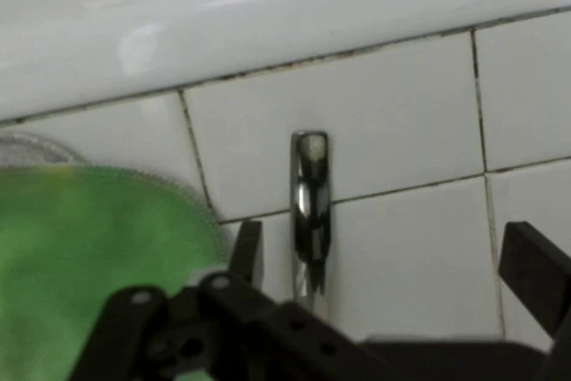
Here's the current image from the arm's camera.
**in camera coordinates (x right, y up, z backward), what is the position of the handle? use meters.**
(0.005, -0.003, -0.175)

